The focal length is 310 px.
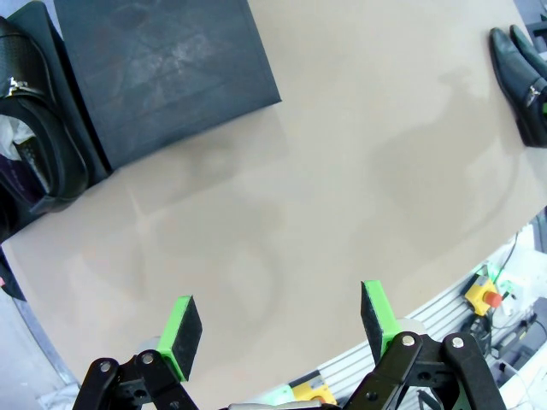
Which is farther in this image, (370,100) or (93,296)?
(370,100)

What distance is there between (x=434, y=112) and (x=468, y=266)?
297 millimetres

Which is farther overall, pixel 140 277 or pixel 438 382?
pixel 140 277

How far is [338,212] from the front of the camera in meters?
0.45

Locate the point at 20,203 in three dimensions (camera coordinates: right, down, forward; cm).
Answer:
(-31.4, -0.7, 29.2)

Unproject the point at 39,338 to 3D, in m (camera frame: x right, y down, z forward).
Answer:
(-1.219, 0.670, 1.175)

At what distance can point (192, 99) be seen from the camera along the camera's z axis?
0.32 metres

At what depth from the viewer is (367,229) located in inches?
18.01

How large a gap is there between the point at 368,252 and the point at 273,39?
0.35m

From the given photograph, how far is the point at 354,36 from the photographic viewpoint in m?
0.42

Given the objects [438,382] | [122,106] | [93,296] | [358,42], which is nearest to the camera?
[438,382]

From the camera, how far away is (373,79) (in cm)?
43.6

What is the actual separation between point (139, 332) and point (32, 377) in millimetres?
1602

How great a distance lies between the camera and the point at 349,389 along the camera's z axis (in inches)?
25.30

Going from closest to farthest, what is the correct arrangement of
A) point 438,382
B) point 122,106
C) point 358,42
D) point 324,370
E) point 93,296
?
point 438,382 < point 122,106 < point 93,296 < point 358,42 < point 324,370

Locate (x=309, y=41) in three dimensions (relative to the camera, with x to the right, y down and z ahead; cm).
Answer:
(5.1, -24.7, 41.0)

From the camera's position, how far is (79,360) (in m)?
0.39

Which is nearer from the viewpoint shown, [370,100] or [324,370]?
[370,100]

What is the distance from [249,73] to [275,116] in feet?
0.30

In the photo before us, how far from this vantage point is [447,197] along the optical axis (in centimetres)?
48.4

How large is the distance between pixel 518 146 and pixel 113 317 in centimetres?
82.7

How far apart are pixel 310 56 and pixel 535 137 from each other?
0.51 metres

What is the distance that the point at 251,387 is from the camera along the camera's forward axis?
44.8 cm
